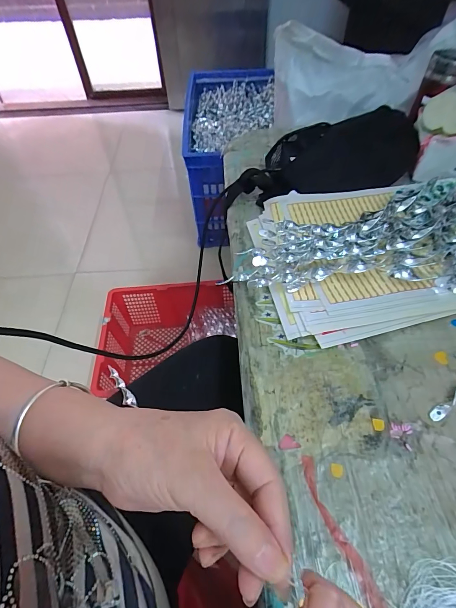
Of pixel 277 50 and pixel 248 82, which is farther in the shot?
pixel 248 82

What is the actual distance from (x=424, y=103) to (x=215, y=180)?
0.733 metres

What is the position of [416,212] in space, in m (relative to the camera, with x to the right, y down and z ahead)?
(0.279, -0.135, 0.490)

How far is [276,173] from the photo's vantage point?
54.9 cm

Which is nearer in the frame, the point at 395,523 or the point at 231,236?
the point at 395,523

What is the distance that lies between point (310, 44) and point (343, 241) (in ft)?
1.757

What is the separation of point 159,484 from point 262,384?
197mm

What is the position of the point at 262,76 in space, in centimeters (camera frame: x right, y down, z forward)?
(16.8, -111.7, 162.4)

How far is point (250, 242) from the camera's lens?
48.2 cm

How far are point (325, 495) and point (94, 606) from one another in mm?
186

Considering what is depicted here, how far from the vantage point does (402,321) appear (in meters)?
0.388

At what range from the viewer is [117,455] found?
177 millimetres

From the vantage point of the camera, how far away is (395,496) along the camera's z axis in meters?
0.284

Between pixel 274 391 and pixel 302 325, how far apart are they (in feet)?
0.276

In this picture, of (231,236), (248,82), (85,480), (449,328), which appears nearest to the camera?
(85,480)

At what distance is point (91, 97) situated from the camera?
7.671 ft

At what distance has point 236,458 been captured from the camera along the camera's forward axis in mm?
184

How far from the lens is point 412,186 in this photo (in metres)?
0.543

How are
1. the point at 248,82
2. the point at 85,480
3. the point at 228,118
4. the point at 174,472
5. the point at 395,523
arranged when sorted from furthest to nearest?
the point at 248,82
the point at 228,118
the point at 395,523
the point at 85,480
the point at 174,472

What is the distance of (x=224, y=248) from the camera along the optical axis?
4.637 ft

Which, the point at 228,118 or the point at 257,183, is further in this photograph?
the point at 228,118

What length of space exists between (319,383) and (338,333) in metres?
0.065

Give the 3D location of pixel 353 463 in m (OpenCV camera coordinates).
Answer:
(0.114, 0.144, 0.300)
